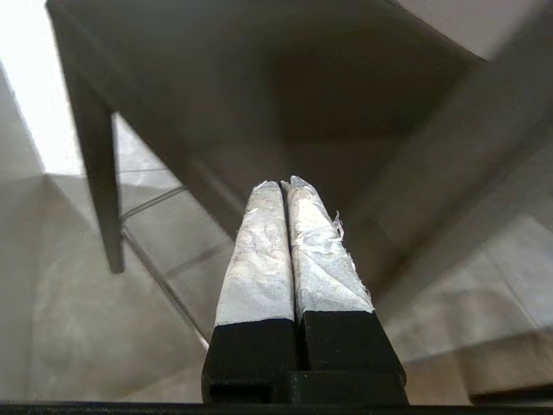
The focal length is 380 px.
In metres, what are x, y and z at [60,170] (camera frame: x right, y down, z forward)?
(-0.531, -0.091, 0.882)

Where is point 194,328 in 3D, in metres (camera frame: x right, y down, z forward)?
(-0.163, 0.238, 0.726)

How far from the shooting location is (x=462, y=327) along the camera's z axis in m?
0.895

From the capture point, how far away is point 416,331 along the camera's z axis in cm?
85.5

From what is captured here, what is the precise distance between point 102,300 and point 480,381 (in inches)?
31.96

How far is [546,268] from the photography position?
108.5cm

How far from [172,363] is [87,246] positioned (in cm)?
31.2

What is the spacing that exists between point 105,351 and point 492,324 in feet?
2.841

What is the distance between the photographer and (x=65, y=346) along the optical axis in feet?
2.123

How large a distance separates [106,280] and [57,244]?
14.0 cm

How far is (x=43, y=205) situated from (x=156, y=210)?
0.251m

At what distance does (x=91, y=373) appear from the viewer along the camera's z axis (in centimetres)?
63.2

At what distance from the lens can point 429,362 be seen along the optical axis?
32.30 inches

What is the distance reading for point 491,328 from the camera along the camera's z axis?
915mm

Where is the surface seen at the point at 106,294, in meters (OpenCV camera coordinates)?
(-0.340, 0.175, 0.723)

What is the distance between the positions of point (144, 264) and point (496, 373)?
80.5 centimetres

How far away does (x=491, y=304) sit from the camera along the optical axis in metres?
0.959

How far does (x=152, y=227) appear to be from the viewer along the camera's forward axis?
846 mm
